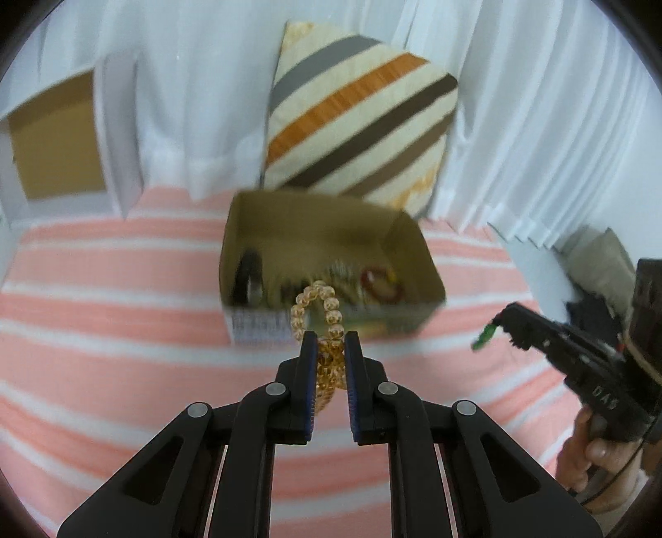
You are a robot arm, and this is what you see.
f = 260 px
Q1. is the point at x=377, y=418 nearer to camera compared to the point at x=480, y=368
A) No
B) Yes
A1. B

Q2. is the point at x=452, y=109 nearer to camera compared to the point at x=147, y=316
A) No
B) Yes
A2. A

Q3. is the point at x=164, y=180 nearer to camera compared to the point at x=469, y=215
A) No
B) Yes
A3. B

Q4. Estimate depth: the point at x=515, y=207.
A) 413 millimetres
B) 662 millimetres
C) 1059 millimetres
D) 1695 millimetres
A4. B

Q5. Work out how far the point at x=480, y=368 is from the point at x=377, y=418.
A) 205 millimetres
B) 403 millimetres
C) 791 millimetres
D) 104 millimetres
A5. B

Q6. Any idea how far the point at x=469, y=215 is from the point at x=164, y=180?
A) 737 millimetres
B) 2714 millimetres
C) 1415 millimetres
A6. A

